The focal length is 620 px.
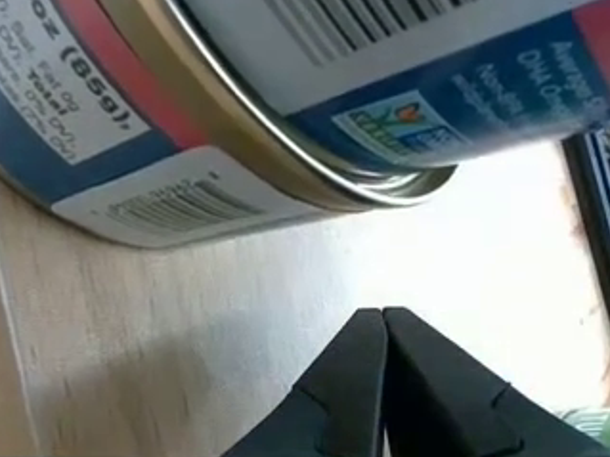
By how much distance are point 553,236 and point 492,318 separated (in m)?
0.159

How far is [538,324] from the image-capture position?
38.2cm

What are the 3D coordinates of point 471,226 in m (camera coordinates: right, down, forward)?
(0.090, -0.001, 0.332)

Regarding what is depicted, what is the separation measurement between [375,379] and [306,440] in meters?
0.017

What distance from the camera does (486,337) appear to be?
0.314 m

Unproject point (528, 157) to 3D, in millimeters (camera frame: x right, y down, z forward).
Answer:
(165, -52, 450)

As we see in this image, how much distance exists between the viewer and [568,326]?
0.432 metres

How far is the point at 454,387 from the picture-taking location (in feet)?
0.240

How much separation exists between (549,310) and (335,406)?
37.4cm

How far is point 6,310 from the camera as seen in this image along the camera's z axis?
0.119 metres

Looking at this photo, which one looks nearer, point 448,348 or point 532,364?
point 448,348

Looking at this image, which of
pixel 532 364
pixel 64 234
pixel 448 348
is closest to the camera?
pixel 448 348

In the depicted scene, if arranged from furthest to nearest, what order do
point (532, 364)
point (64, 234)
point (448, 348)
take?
point (532, 364), point (64, 234), point (448, 348)

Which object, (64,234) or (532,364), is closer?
(64,234)

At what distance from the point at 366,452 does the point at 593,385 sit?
44.6cm

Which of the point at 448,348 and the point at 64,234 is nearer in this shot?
the point at 448,348

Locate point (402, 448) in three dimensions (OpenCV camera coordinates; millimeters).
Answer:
(14, 31, 86)

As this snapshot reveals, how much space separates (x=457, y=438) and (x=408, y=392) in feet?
0.064

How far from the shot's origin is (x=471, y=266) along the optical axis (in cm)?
31.9

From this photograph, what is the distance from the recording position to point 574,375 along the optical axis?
0.416 meters

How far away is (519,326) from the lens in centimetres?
35.4

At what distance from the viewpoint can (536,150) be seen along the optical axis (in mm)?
469

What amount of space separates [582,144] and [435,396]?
532mm
